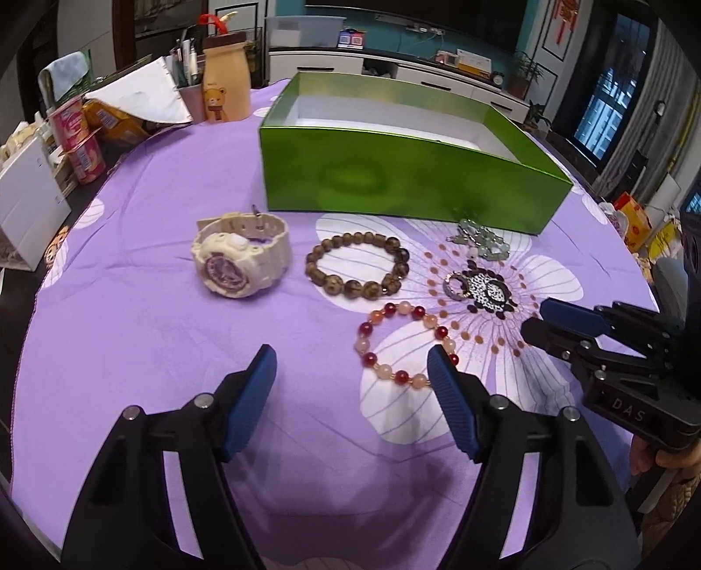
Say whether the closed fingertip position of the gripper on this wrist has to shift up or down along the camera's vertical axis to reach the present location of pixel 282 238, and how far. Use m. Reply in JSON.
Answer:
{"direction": "up", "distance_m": 0.058}

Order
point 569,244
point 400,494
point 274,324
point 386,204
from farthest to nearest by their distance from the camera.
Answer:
point 569,244 → point 386,204 → point 274,324 → point 400,494

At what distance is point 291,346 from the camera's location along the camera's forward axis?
14.4 cm

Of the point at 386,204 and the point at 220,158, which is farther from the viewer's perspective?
the point at 220,158

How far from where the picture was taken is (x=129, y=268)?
15.6 centimetres

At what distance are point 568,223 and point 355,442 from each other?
14.36 inches

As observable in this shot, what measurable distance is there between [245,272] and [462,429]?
0.404 feet

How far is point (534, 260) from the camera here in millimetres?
214

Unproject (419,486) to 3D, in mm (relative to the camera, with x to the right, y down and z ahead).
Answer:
(35, 107, 105)

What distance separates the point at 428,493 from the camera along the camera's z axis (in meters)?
0.102

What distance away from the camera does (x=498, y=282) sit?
0.191 meters

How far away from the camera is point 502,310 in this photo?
175 mm

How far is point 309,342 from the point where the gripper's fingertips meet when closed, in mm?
28

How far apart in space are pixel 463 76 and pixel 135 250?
209.2 cm

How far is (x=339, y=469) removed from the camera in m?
0.108

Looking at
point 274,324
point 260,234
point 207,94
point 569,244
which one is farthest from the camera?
point 207,94

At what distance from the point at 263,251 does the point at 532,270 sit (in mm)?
222

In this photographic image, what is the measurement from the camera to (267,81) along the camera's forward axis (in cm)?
137.1

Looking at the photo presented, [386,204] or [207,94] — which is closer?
[386,204]

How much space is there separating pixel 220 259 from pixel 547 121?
9.983ft

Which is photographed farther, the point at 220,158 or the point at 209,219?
the point at 220,158

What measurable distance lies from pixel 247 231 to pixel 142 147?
0.920ft

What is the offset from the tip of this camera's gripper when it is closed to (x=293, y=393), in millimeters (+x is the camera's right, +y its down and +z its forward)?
(-29, 25, -2)

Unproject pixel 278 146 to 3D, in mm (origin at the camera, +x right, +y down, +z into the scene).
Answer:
(-47, -87, 159)

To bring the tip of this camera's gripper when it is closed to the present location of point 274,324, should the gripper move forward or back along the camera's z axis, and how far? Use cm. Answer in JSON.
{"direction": "forward", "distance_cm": 2.0}

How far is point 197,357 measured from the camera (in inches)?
5.15

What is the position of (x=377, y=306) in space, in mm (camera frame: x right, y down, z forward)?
(17, 18, 166)
